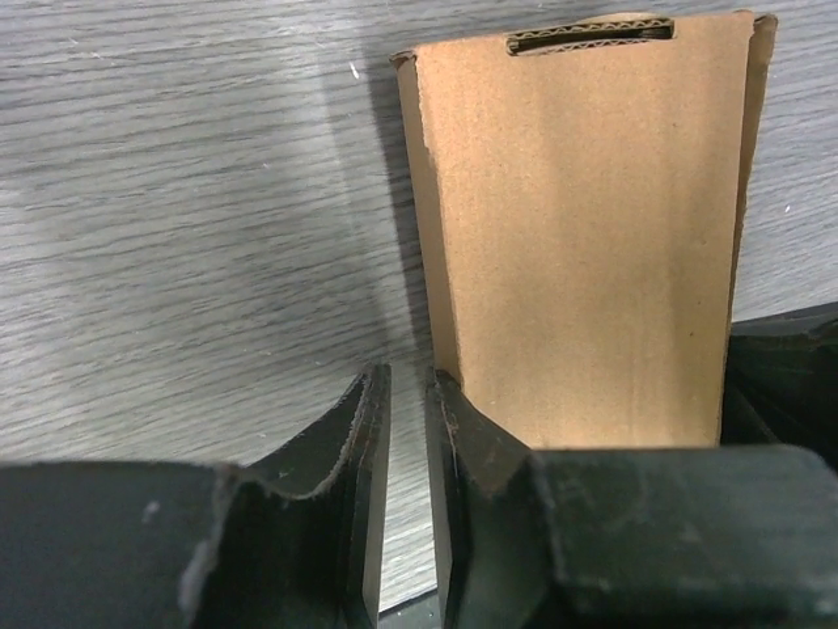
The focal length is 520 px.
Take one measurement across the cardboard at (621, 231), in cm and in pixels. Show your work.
Real size ≈ 8.6 cm
Endpoints: (421, 236), (742, 228)
Size in the image = √((742 − 421)² + (236 − 228)²) = 321 px
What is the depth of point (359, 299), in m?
0.15
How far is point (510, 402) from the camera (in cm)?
13.6
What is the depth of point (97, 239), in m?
0.12
